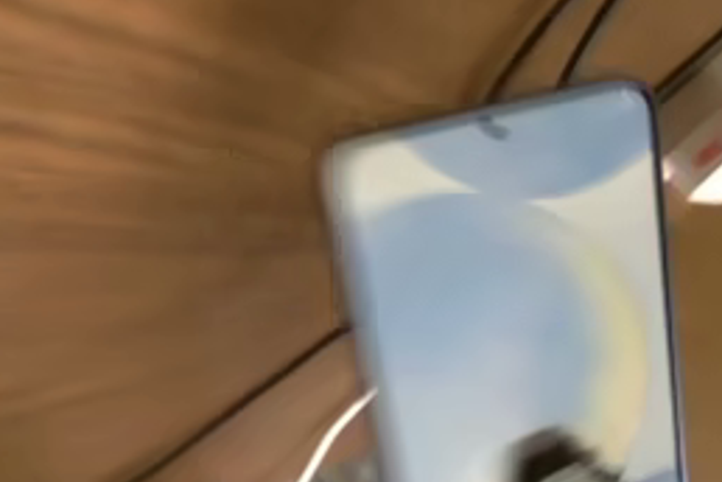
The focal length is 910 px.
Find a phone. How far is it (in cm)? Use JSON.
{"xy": [493, 200], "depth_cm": 19.9}
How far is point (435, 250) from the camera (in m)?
0.200
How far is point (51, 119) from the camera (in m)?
0.201
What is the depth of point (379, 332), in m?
0.202
